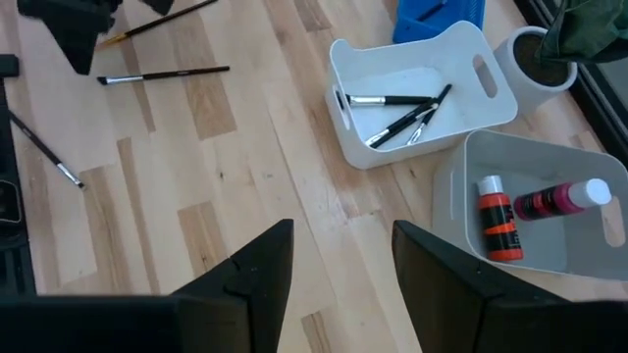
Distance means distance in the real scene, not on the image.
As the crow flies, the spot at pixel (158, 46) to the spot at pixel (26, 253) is 11 inches.
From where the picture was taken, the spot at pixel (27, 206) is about 13 inches away.
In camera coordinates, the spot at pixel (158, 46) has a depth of 16 inches.
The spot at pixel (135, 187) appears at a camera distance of 14 inches.
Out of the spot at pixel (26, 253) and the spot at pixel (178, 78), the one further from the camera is the spot at pixel (178, 78).
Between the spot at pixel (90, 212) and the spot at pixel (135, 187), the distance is 2 inches.
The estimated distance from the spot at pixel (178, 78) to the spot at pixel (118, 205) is 7 inches.
